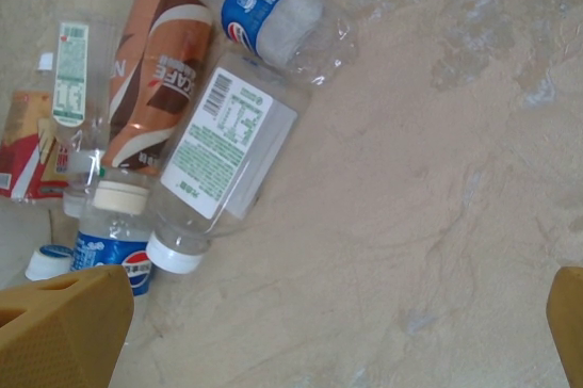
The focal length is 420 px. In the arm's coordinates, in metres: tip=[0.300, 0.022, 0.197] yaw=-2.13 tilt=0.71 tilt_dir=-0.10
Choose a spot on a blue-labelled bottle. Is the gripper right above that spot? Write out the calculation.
Blue-labelled bottle: pixel (277, 15)
Going straight down, the gripper lands at: (448, 231)
Error right in the picture ≈ -0.096 m
Error up in the picture ≈ 0.138 m
Picture right, in the arm's axes = (cos(yaw), sin(yaw)) = (cos(-2.13), sin(-2.13)) = (-0.531, -0.848)
Picture up, in the arm's axes = (-sin(yaw), cos(yaw)) = (0.848, -0.531)
Move = error right × picture right + error up × picture up = -0.096 × (-0.531, -0.848) + 0.138 × (0.848, -0.531) = (0.168, 0.008) m
New position = tip + move = (0.300, 0.022) + (0.168, 0.008) = (0.468, 0.030) m
Distance to move = √(0.168² + 0.008²) = 0.168 m
Lined up (within 0.02 m)? 0.168 ≥ 0.02, so no
